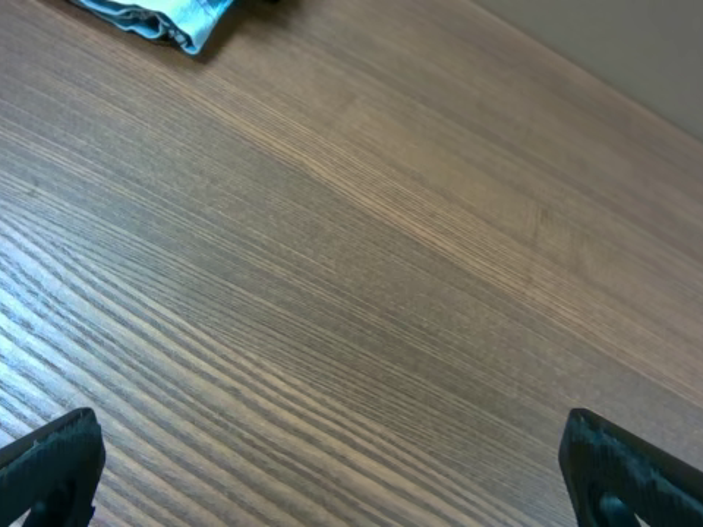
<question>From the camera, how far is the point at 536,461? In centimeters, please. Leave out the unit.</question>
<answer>23.8</answer>
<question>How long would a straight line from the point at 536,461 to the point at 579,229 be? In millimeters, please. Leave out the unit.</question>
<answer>187</answer>
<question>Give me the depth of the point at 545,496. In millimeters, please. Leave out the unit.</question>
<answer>229</answer>
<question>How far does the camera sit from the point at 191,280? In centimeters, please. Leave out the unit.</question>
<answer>21.8</answer>
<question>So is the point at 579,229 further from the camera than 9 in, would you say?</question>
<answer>yes</answer>
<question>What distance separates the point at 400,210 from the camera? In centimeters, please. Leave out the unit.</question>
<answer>29.4</answer>
